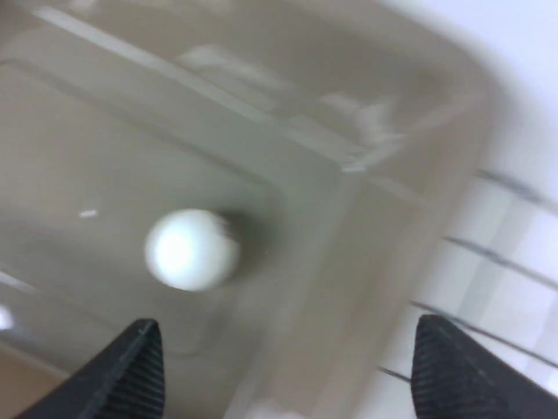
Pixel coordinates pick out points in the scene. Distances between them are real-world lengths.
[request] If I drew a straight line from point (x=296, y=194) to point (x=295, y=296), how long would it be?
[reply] They're about 0.052m apart.
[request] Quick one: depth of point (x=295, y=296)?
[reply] 0.266m or so.
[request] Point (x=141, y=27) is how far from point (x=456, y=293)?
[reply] That's roughly 0.211m.
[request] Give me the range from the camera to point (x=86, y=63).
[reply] It's roughly 0.273m from the lens.
